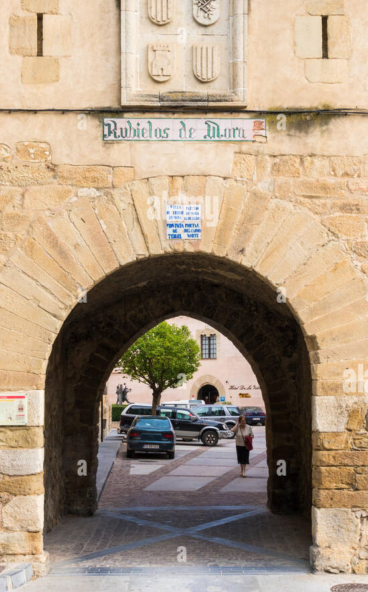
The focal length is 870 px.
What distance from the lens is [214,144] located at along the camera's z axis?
7.21 m

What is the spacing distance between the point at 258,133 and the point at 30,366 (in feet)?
8.82

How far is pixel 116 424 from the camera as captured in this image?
3527 cm

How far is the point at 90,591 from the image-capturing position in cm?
665

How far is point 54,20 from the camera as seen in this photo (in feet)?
23.6

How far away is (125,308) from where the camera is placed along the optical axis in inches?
439

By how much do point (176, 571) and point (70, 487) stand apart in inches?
139

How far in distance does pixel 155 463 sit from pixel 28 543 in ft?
41.1

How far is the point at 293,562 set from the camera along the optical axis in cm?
761

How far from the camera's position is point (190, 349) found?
110 ft

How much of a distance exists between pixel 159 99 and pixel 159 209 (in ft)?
3.01

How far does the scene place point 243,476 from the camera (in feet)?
52.3

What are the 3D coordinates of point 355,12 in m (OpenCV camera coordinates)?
(1.46, -2.42, 7.28)

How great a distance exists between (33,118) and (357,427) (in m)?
3.67

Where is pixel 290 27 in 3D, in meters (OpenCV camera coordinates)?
(0.91, -2.27, 7.25)

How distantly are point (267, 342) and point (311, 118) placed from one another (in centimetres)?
438

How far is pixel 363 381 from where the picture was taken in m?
7.14

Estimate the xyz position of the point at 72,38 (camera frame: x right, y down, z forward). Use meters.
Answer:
(-0.94, -2.16, 7.19)
